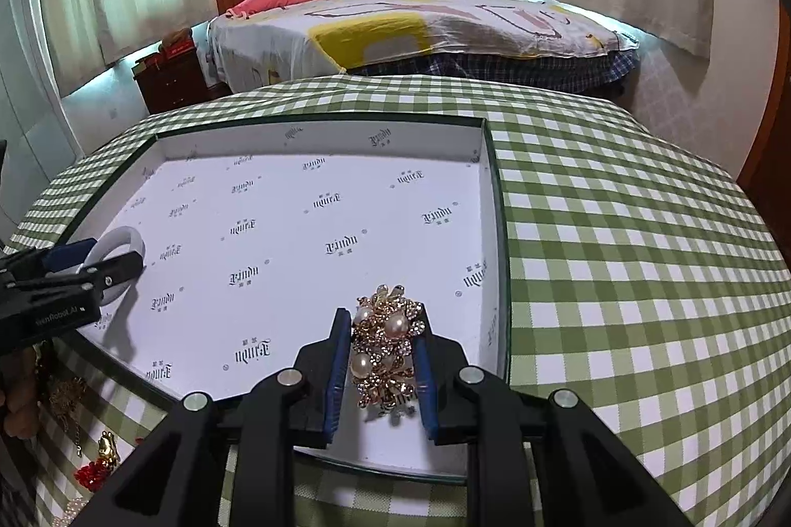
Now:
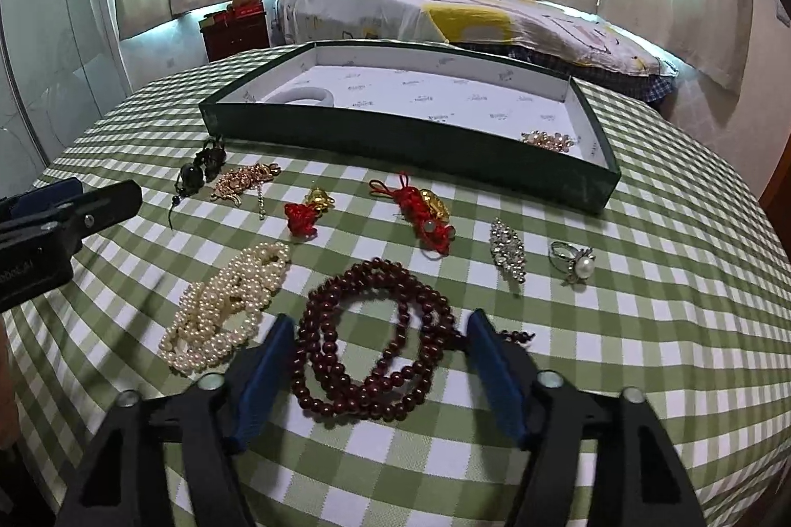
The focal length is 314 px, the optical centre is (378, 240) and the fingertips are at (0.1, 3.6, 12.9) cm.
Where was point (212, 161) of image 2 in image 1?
[42, 374]
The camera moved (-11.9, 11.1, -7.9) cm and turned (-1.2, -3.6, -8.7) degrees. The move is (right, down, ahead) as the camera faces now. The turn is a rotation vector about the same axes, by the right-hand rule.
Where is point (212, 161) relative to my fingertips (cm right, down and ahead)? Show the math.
Match in image 1: (42, 374)
Lens distortion: too large to triangulate
Depth by eye ~ 20.6 cm
Right of the camera ~ -12.4 cm
Down from the camera ~ -5.9 cm
Offset = (right, down, depth) - fingertips = (-12.4, -5.9, 20.6) - (0.1, 3.6, 12.9) = (-12.5, -9.5, 7.7) cm
Between the fingers? no
